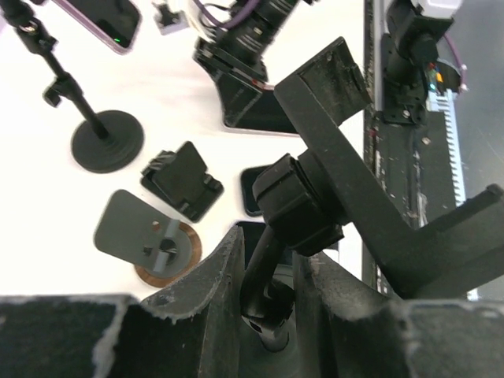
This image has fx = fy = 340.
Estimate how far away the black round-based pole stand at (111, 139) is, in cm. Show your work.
Physical size ≈ 11.0 cm
Edges: (75, 159), (140, 124)
Apparent size = sqrt((140 - 75)^2 + (159 - 124)^2) = 74 px
Depth = focal length * physical size / apparent size = 340 * 11.0 / 74 = 50.5 cm
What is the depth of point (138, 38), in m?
0.644
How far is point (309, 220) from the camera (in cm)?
9.0
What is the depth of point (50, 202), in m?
0.505
